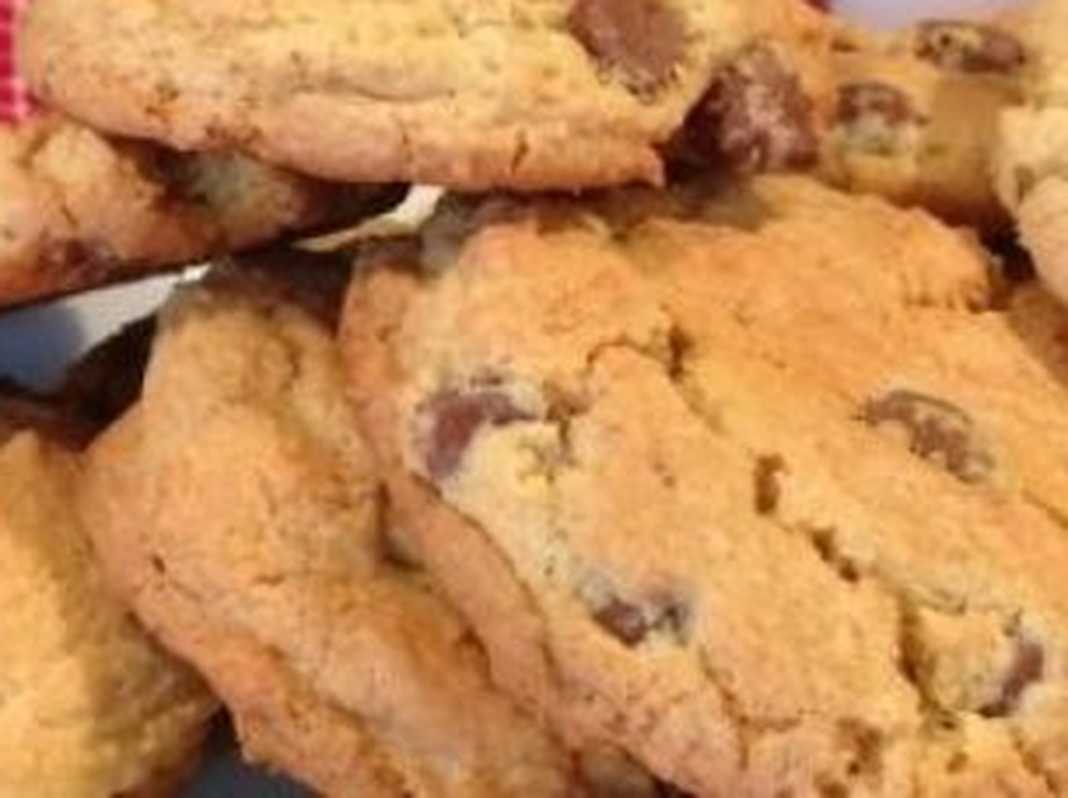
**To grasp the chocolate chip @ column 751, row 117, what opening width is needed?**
0.5 in.

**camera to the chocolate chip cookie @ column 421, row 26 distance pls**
15.8 in.

